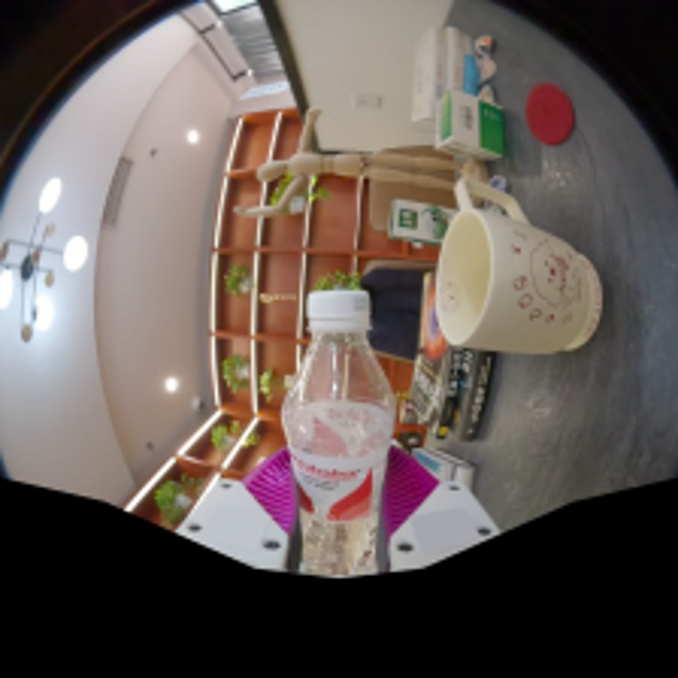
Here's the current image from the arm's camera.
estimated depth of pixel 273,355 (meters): 2.542
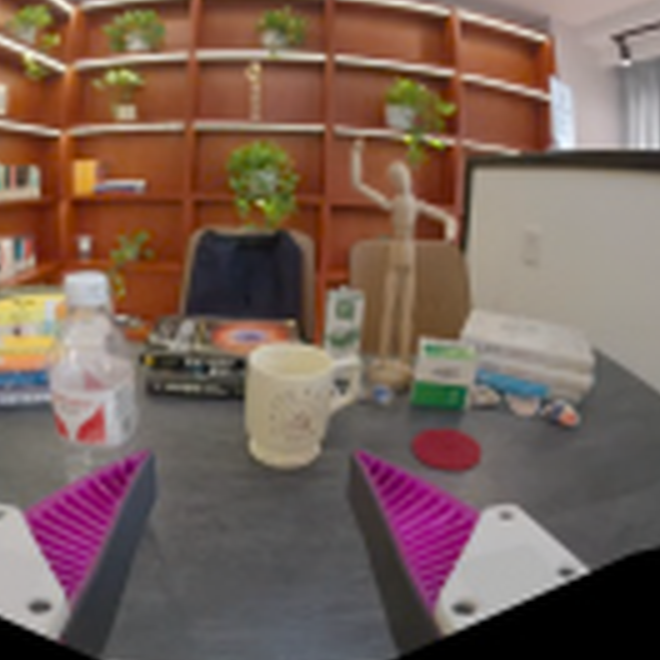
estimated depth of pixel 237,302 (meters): 1.200
